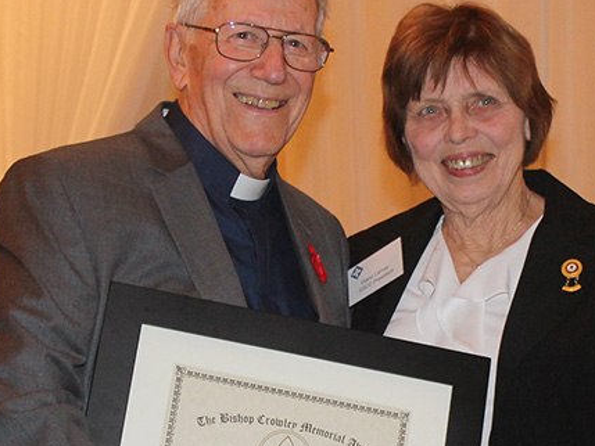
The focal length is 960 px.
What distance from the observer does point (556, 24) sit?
5.16 meters

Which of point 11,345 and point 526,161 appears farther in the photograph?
point 526,161

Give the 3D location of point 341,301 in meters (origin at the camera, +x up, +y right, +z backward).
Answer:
(-0.26, 0.15, -3.16)

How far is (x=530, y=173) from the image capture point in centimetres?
330

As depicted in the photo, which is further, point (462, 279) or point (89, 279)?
point (462, 279)

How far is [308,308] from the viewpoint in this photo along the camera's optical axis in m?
2.95

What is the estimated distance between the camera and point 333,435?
225cm

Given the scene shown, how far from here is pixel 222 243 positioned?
2579 millimetres

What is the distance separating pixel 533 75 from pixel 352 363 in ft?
4.28

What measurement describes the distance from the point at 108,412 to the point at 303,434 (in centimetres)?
44

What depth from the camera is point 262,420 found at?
2231 millimetres

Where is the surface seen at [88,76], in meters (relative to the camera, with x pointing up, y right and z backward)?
(0.69, -0.99, -4.59)

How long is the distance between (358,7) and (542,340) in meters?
3.63

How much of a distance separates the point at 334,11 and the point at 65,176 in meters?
3.85

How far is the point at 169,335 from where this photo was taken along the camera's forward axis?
87.6 inches

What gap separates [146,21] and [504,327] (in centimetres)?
263

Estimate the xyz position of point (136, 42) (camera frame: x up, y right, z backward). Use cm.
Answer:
(88, -78, -468)

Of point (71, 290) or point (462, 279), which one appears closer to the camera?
point (71, 290)

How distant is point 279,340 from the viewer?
7.45 feet

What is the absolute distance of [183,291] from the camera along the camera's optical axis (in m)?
2.51

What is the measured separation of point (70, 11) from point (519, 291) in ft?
8.94
